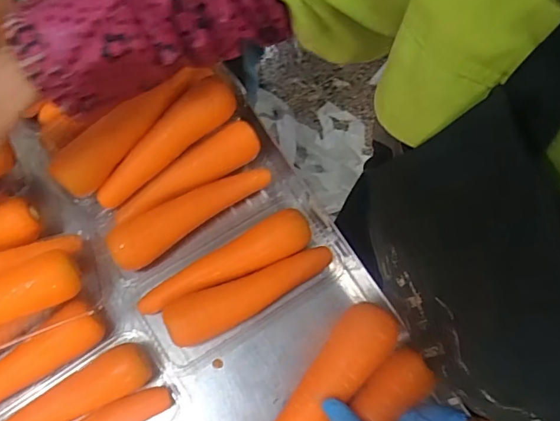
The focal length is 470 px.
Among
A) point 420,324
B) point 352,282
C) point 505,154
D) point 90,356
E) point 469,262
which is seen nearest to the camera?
point 505,154

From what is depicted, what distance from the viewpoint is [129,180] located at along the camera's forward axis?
49.8 cm

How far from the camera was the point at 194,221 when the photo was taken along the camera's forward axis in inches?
19.94

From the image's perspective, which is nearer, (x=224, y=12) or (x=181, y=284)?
(x=224, y=12)

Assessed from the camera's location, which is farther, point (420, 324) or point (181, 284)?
point (181, 284)

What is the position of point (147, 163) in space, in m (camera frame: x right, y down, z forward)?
(-0.143, -0.049, 0.502)

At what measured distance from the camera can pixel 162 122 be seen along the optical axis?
49.7cm

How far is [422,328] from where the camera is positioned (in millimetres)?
355

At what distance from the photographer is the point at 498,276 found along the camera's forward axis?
0.26 m

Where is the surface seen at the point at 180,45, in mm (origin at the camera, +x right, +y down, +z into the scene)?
(-82, -131, 392)

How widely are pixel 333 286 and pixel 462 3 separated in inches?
13.81

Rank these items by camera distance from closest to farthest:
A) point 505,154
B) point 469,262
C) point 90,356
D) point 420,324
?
point 505,154, point 469,262, point 420,324, point 90,356

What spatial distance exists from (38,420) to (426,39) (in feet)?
1.45

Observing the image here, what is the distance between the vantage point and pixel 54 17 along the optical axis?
0.35 meters

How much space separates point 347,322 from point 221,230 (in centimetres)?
17.7

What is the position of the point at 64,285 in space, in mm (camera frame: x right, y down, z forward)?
(-206, 71, 428)

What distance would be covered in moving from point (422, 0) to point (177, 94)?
32.3cm

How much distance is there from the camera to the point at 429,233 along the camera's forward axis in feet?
1.00

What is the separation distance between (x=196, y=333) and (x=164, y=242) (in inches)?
4.04

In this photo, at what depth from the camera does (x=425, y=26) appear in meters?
0.24

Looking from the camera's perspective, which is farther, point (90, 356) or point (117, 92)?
point (90, 356)

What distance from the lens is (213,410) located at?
1.528 ft

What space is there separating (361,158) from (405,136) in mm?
1239
